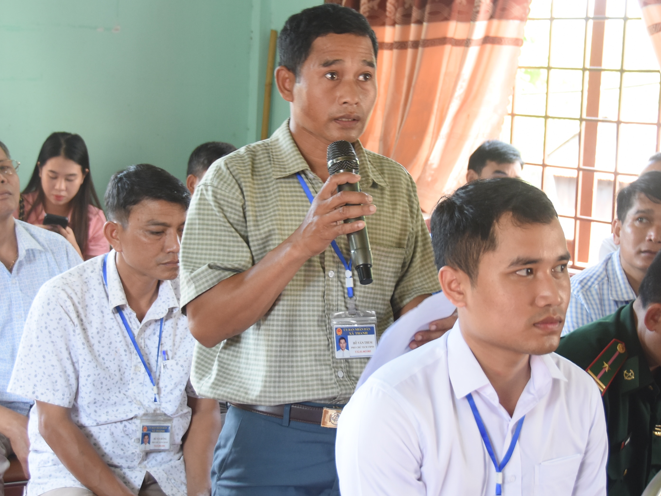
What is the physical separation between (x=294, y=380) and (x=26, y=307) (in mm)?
1546

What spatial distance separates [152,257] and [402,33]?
2525 millimetres

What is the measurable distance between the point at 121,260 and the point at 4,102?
2.37 meters

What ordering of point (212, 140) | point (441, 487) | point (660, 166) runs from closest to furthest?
point (441, 487) < point (660, 166) < point (212, 140)

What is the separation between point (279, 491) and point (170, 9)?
3840 millimetres

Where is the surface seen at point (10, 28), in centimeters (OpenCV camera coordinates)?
(-165, -114, 423)

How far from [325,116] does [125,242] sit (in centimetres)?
86

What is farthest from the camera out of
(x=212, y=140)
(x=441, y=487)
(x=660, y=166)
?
(x=212, y=140)

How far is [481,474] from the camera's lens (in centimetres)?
137

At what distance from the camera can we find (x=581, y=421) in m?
1.46

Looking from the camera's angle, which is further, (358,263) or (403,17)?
(403,17)

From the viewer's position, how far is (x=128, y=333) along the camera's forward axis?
223 centimetres

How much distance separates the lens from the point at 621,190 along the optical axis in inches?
113

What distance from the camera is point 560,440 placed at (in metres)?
1.44

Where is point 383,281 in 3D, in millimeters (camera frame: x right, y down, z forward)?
(114, 71, 1753)

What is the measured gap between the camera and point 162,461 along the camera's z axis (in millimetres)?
2216

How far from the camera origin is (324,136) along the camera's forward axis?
67.6 inches

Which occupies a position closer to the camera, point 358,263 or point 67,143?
point 358,263

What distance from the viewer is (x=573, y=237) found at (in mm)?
4169

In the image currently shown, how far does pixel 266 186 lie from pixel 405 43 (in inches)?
112

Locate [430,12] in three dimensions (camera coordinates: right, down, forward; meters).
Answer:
(0.52, -1.22, 4.18)

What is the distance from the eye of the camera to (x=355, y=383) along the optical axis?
1.68 metres

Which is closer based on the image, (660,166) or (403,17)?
(660,166)
